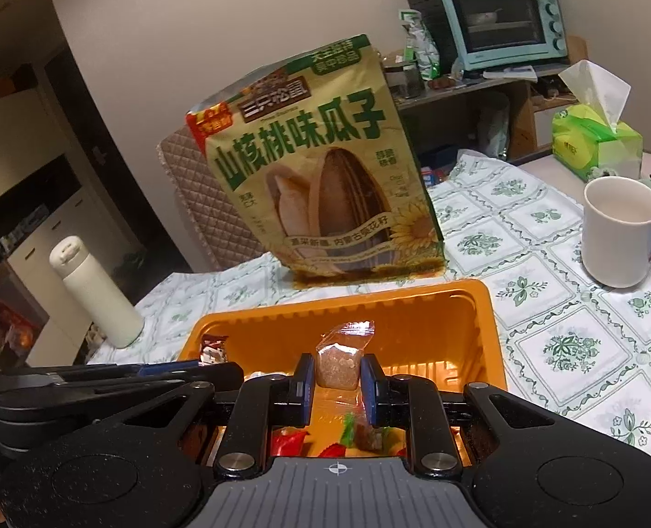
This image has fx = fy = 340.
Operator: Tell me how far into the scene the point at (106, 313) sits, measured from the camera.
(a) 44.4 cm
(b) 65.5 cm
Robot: a
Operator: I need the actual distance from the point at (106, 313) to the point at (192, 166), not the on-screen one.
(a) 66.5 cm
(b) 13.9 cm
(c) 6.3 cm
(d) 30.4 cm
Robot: a
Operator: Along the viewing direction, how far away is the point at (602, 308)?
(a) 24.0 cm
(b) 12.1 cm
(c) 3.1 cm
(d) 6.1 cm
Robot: a
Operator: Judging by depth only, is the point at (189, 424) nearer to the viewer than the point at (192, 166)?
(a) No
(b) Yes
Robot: b
